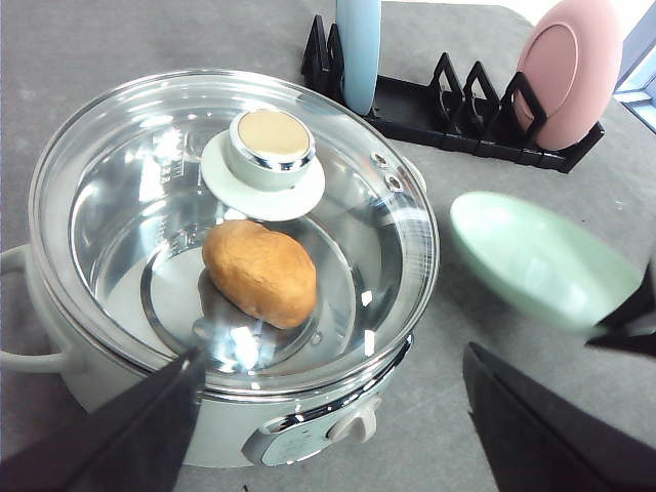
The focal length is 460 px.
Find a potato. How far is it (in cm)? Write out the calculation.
Location: (260, 269)
Edge pixels: (203, 246), (316, 296)
Apparent span = √((316 - 203)² + (296 - 246)²) = 124 px
True span ≈ 8.9 cm
Depth = focal length · true span / apparent span = 460 · 8.9 / 124 = 33.0 cm
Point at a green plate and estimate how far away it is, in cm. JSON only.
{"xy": [551, 271], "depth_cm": 44.5}
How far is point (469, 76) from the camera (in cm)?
68.5
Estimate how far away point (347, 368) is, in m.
0.249
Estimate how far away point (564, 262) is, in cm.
45.7
